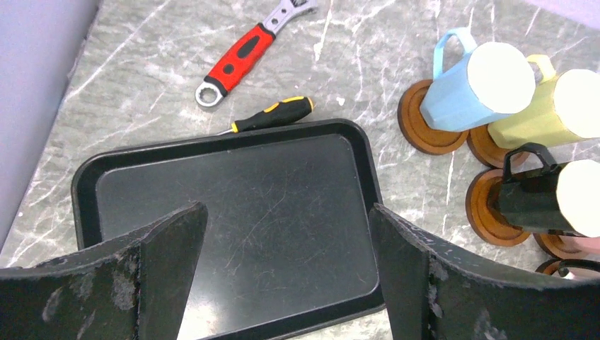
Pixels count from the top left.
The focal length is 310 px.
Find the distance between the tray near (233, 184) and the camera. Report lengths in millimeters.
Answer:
374 mm
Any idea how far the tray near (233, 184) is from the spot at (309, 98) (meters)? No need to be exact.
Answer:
0.15 m
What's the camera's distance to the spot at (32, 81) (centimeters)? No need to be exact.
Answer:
33 cm
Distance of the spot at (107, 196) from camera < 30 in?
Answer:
Yes
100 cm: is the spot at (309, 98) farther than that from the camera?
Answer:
No
